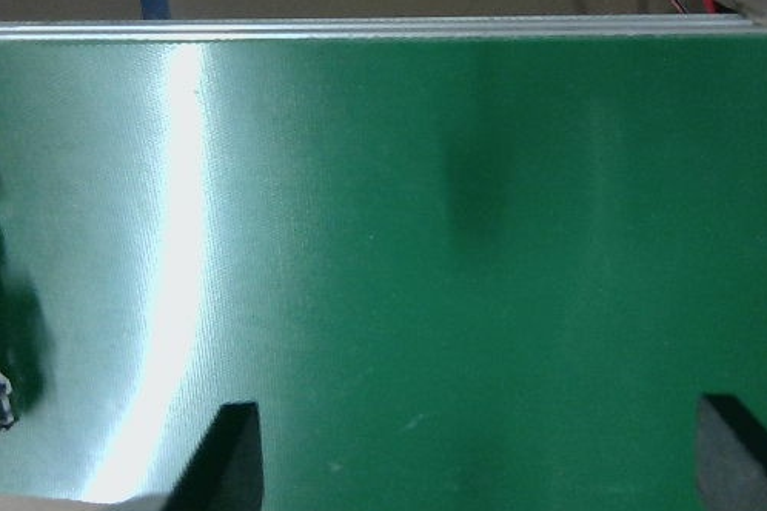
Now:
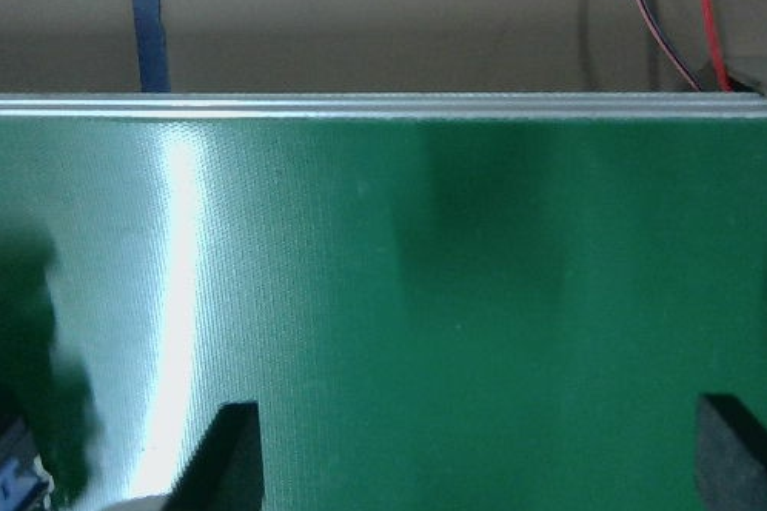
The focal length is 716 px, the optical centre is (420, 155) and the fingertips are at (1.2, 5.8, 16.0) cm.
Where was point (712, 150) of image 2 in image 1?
[699, 70]
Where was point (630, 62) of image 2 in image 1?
out of view
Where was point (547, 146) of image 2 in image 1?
[537, 67]
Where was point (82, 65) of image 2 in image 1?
out of view
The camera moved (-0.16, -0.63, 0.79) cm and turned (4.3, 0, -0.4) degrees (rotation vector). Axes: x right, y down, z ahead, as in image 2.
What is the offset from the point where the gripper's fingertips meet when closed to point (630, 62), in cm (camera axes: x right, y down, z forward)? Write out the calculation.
In image 1: out of view, so can't triangulate
Depth by eye ≈ 22.2 cm
Right of the camera = (x − centre x) × depth ÷ focal length = (630 − 420) × 22.2 ÷ 716 = 6.5 cm
Down from the camera = (y − centre y) × depth ÷ focal length = (62 − 155) × 22.2 ÷ 716 = -2.9 cm
From the fingertips = (right, down, depth) − fingertips = (6.5, -2.9, 22.2) − (1.2, 5.8, 16.0) = (5.3, -8.7, 6.2) cm
Between the fingers? no
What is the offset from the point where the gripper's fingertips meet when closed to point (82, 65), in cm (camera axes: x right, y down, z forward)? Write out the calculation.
In image 1: out of view, so can't triangulate
Depth by eye ≈ 24.3 cm
Right of the camera = (x − centre x) × depth ÷ focal length = (82 − 420) × 24.3 ÷ 716 = -11.5 cm
Down from the camera = (y − centre y) × depth ÷ focal length = (65 − 155) × 24.3 ÷ 716 = -3.1 cm
From the fingertips = (right, down, depth) − fingertips = (-11.5, -3.1, 24.3) − (1.2, 5.8, 16.0) = (-12.7, -8.9, 8.3) cm
Between the fingers? no
